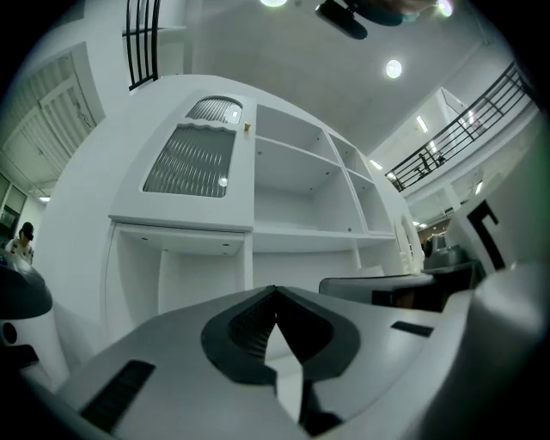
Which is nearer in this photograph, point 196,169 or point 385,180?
point 196,169

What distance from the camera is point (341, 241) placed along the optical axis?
1.341ft

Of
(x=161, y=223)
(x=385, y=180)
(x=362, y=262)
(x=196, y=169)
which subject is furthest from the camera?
(x=385, y=180)

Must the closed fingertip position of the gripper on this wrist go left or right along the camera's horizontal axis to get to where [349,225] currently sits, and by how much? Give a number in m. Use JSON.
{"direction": "right", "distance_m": 0.284}

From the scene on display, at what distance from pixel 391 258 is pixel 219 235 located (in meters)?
0.768

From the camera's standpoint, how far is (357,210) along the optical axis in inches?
17.12

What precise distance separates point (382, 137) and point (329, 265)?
231.15 inches

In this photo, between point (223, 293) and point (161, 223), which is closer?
point (161, 223)

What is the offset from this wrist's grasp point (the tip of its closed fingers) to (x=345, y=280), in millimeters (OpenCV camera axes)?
(57, 2, -4)

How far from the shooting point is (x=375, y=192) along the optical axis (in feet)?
2.009

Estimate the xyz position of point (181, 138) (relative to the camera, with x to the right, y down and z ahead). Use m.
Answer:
(-0.250, -0.222, 0.270)

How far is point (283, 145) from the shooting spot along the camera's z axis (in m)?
0.414

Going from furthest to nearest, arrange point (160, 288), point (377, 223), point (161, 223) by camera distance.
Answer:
point (377, 223), point (160, 288), point (161, 223)

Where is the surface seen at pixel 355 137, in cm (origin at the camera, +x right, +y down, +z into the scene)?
(305.7, -319.7, 395.2)

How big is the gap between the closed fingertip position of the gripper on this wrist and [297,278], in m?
0.446

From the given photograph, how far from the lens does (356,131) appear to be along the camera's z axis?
149.85 inches

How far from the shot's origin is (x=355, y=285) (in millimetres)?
93

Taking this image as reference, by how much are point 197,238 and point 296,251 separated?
0.397 metres

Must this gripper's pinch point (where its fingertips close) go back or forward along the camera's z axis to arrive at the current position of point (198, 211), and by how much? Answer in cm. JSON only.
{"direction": "forward", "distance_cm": 10.6}

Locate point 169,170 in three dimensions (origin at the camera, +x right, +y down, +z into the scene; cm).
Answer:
(-23.0, -11.1, 22.9)

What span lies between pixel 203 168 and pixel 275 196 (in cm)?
39.7

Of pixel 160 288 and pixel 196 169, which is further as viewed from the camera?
pixel 160 288

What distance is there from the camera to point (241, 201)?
0.849ft

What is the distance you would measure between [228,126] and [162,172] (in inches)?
9.38

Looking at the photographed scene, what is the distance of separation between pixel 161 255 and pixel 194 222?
11.74 inches

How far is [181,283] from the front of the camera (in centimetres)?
35.0

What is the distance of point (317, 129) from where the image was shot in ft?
2.099
